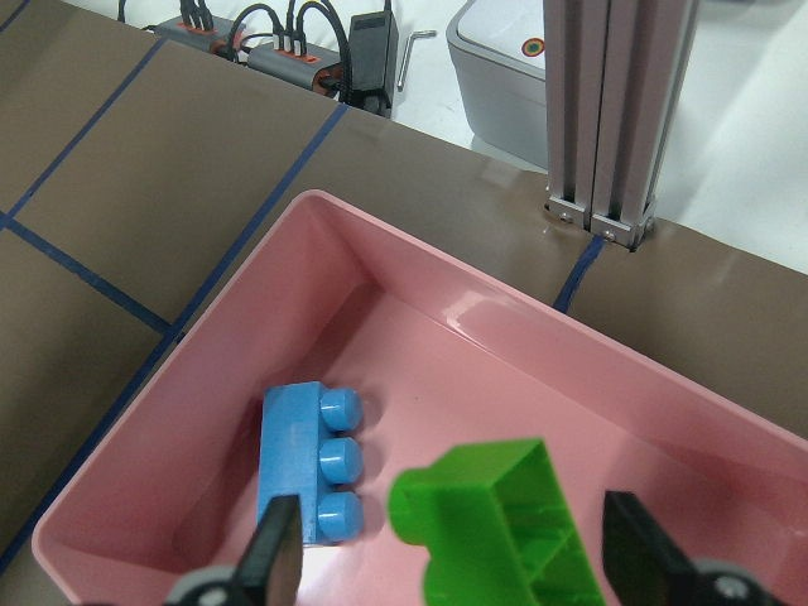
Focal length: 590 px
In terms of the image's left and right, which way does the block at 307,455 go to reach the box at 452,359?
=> Right
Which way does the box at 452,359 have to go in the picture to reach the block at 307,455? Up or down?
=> Down
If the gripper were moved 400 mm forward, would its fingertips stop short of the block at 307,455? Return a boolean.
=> False
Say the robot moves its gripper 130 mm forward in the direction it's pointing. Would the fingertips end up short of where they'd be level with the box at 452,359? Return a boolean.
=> True
